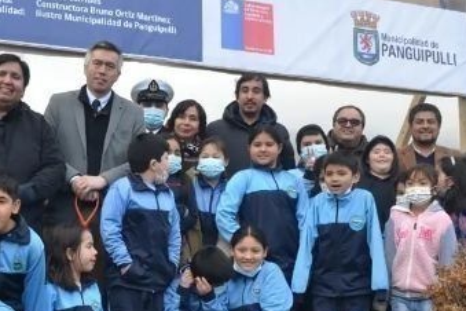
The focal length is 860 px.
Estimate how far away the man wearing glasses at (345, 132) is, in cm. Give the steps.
Edges: (355, 105), (356, 158)
True span ≈ 36.7 cm
Apparent span = sqrt((356 - 355)^2 + (158 - 105)^2) = 53 px
Depth = focal length * true span / apparent span = 860 * 36.7 / 53 = 595.5 cm
